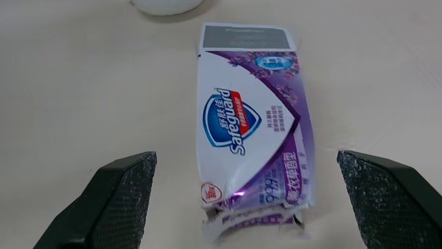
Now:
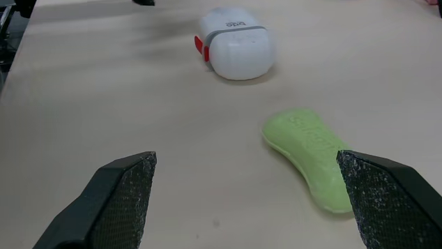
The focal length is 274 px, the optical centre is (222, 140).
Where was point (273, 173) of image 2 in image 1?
hidden
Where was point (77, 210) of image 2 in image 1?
on the gripper
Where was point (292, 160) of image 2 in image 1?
hidden
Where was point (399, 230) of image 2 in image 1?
on the gripper
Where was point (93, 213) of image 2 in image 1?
on the gripper
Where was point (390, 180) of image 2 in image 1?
on the gripper
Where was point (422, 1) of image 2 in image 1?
out of view
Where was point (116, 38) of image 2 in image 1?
out of view
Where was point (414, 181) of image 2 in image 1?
on the gripper
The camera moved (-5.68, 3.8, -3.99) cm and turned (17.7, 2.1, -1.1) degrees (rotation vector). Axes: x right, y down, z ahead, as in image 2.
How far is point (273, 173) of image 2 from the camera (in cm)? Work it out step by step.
In image 1: hidden, so can't triangulate
Estimated depth ~ 19.2 cm
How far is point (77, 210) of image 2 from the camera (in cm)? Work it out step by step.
In image 1: it moves with the camera, so can't triangulate
Estimated depth ~ 6.1 cm
